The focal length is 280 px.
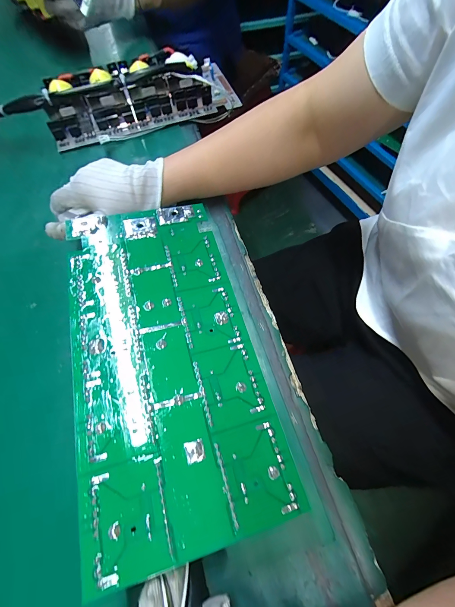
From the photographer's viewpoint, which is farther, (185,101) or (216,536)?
(185,101)

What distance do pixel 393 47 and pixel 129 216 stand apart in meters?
0.266

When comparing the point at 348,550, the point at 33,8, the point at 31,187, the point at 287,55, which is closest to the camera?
the point at 348,550

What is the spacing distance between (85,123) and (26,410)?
39.3 cm

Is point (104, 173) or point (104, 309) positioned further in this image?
point (104, 173)

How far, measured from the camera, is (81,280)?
248mm

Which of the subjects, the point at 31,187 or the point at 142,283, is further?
the point at 31,187

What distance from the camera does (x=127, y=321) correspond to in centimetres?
23.5

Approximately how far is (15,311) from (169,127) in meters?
0.344

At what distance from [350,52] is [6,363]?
45.8cm

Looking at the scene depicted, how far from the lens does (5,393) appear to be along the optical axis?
0.273m

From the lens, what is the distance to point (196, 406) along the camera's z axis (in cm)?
20.7

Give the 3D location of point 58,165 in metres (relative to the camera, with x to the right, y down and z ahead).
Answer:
(-0.249, -0.203, 0.416)

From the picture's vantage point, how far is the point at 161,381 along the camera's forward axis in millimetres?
214

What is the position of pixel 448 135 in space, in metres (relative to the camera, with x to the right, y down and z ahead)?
(0.164, -0.125, 0.209)

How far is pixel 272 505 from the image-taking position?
0.596ft

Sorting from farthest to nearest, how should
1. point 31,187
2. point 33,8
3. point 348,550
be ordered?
point 33,8 > point 31,187 > point 348,550

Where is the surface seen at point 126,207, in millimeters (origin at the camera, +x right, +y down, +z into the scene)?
(-115, -109, 321)

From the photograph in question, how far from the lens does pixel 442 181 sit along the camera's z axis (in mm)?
209

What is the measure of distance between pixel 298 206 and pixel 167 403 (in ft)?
3.890

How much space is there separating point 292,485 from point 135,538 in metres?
0.101

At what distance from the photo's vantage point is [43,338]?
295 mm

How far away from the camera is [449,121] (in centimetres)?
20.6
